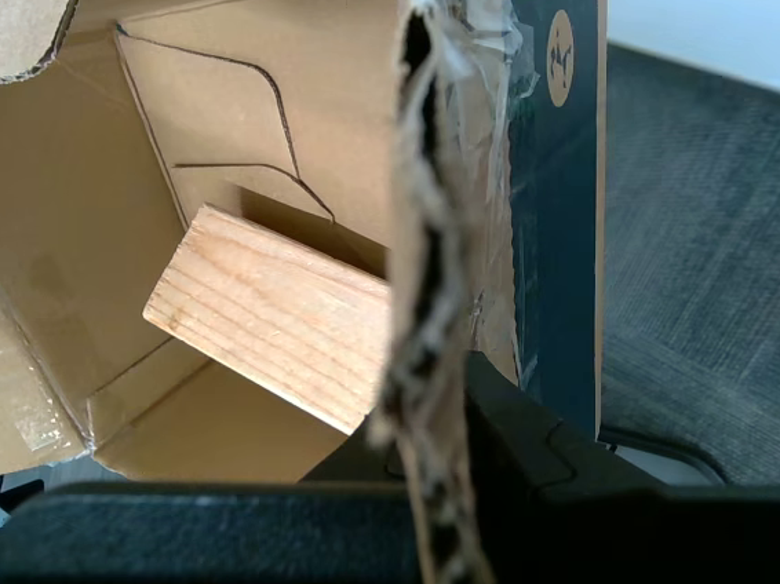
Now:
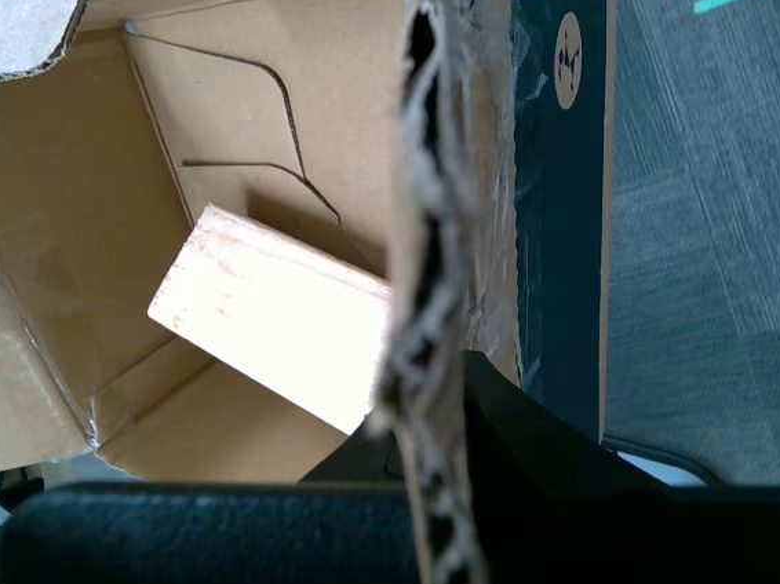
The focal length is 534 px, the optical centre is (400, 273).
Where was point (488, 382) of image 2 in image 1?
on the gripper
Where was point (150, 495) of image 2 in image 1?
on the gripper
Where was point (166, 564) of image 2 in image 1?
on the gripper
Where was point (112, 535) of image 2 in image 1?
on the gripper
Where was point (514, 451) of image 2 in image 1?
on the gripper
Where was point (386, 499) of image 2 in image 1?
on the gripper
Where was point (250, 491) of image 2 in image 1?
on the gripper
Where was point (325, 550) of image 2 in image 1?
on the gripper
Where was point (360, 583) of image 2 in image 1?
on the gripper
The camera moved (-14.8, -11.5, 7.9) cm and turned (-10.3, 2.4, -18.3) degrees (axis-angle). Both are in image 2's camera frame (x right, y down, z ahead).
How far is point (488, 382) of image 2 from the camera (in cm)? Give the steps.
In image 1: it moves with the camera, so can't triangulate
Depth: about 8.8 cm
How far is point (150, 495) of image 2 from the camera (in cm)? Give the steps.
In image 1: it moves with the camera, so can't triangulate
Depth: about 3.4 cm
